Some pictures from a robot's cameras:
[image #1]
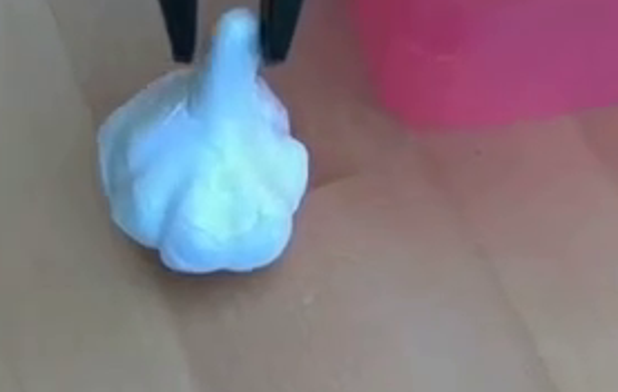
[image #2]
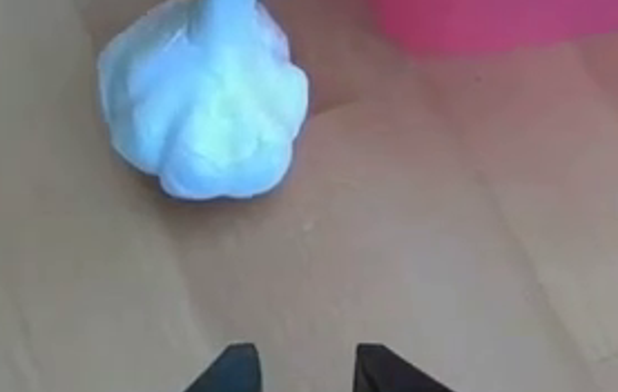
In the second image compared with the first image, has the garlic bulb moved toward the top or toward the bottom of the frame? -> toward the top
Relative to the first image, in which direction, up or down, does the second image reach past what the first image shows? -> down
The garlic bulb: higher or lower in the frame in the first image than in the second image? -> lower
